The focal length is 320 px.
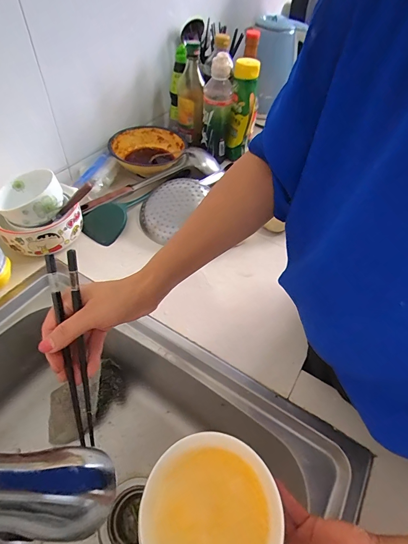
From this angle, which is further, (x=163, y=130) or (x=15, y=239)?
(x=163, y=130)

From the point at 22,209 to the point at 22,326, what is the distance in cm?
18.9

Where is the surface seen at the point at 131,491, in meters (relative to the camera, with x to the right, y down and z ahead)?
(-0.119, 0.360, 0.525)

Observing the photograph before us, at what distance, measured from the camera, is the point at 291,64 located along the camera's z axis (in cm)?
94.4

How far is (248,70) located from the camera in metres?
0.692

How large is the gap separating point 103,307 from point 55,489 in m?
0.157

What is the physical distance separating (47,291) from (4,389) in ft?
0.622

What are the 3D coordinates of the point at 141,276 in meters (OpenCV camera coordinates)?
(-0.065, 0.005, 0.332)

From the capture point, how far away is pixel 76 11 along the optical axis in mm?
542

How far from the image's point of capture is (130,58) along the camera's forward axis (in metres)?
0.774

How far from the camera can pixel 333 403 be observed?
0.451m

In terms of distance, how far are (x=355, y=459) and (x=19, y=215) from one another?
0.593 metres

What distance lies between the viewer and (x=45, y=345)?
12.13 inches

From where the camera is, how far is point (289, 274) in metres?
0.398

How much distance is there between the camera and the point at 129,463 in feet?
1.753

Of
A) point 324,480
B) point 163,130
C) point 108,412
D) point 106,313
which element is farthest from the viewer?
point 163,130

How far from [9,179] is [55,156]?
16.2 cm

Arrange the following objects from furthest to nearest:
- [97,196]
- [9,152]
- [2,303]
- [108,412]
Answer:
1. [9,152]
2. [97,196]
3. [108,412]
4. [2,303]

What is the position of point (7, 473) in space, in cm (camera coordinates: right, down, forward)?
(-9.6, 9.9, 15.7)

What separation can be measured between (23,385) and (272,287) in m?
0.485

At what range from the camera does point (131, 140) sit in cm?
77.7

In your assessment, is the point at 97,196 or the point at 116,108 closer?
the point at 97,196

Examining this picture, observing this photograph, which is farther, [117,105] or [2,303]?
[117,105]
